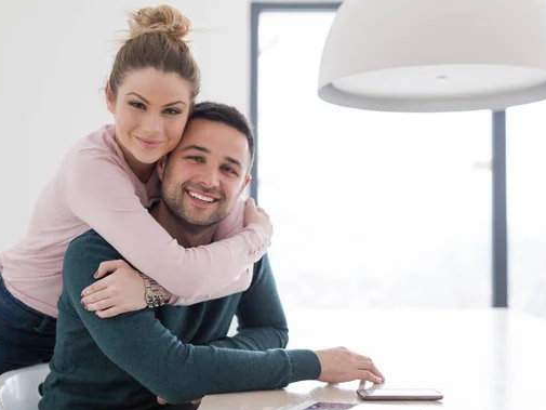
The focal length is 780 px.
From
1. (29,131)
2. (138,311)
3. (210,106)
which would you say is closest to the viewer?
(138,311)

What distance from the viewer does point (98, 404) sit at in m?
1.59

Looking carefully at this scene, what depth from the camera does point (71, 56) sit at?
4.38m

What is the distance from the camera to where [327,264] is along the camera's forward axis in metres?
4.83

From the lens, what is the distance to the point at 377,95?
2.13 metres

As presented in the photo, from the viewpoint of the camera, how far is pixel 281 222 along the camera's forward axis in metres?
4.78

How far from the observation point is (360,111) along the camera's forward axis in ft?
15.2

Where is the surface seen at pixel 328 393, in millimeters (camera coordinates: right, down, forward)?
(106, 362, 1492)

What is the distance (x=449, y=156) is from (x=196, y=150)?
3277 mm

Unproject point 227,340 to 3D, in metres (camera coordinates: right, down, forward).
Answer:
(-0.10, 0.30, 1.75)

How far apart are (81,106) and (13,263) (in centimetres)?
247

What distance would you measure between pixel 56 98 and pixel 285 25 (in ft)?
4.84

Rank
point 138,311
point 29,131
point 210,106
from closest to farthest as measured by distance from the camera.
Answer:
point 138,311
point 210,106
point 29,131

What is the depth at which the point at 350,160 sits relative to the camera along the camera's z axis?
476cm

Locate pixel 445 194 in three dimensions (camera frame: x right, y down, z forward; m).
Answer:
(1.07, -0.07, 4.81)

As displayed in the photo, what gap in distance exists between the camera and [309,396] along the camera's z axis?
1466mm

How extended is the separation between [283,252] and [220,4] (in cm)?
153

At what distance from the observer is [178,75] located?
1.79m

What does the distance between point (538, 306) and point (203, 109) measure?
12.0 feet

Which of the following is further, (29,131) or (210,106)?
(29,131)

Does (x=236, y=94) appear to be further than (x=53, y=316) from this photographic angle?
Yes

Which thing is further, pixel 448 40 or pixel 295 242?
pixel 295 242

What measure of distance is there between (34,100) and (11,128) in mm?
202
